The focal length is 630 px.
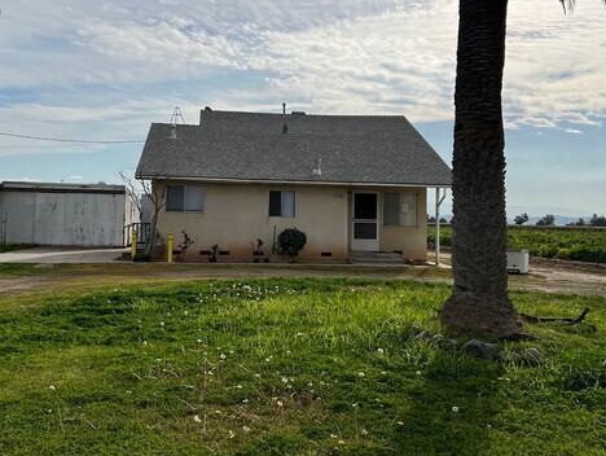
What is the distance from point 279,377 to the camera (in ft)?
20.4

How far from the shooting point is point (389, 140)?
2461 centimetres

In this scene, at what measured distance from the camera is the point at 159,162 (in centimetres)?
2047

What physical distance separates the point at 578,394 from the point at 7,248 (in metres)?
22.7

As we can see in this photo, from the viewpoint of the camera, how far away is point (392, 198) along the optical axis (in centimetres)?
2232

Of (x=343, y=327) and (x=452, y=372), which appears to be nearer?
(x=452, y=372)

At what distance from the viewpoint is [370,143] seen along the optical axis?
24.3 metres

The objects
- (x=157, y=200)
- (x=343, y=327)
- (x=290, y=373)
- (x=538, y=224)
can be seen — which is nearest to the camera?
(x=290, y=373)

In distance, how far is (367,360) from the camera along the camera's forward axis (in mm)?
6856

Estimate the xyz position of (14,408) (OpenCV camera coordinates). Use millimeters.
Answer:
(-2472, 1548, 5395)

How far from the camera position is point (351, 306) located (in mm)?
10053

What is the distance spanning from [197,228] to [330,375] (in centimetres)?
1475

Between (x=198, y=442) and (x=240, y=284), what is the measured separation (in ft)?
25.9

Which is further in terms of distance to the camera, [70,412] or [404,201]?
[404,201]

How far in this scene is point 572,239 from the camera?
3279cm

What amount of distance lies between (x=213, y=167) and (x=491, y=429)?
16.6m

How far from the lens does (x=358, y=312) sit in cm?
930

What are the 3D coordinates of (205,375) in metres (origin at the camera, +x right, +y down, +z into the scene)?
(-0.98, 1.46, 6.32)

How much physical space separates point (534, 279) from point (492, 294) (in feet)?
34.1

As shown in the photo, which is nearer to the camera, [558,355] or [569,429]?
[569,429]

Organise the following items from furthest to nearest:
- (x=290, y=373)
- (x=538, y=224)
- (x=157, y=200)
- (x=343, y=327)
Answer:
(x=538, y=224) > (x=157, y=200) > (x=343, y=327) > (x=290, y=373)

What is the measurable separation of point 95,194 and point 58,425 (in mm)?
22650

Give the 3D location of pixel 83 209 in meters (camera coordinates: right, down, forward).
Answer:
(-9.31, -0.80, 26.38)
